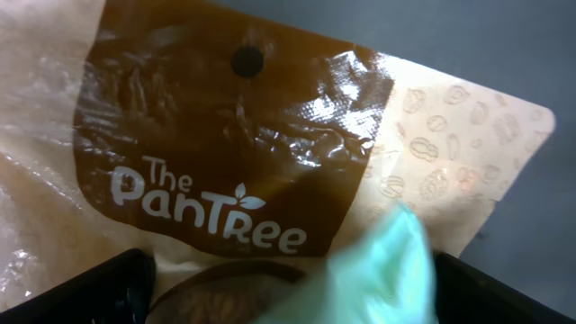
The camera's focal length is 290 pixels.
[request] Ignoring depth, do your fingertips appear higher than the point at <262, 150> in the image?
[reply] no
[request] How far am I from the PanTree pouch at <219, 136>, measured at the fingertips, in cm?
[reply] 4.7
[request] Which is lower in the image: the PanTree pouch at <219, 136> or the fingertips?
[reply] the fingertips
